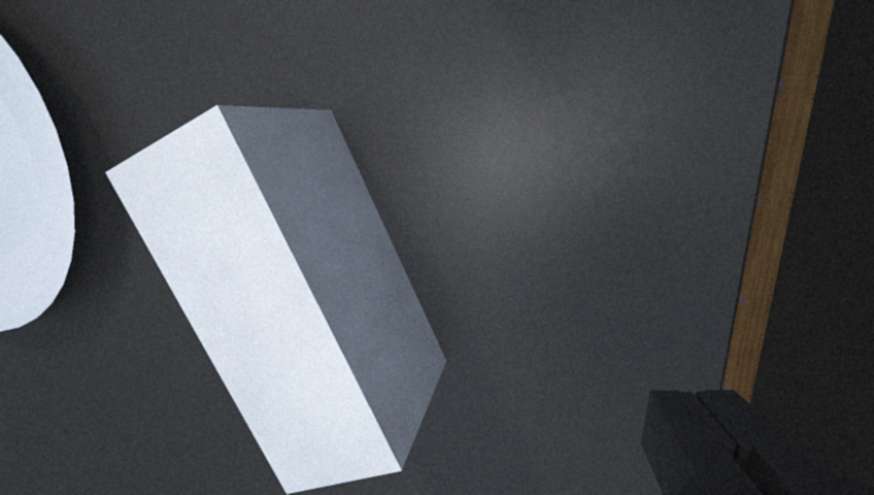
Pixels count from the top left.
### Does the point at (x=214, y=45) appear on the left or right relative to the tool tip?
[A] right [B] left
B

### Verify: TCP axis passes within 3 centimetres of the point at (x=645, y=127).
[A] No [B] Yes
A

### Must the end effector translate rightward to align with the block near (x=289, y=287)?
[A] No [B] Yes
A

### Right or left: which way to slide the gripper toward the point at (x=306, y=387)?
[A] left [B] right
A

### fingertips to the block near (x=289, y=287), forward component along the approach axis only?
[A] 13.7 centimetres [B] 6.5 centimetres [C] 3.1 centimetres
B

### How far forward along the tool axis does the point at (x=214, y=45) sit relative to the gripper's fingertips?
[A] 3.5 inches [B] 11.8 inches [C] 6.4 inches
C

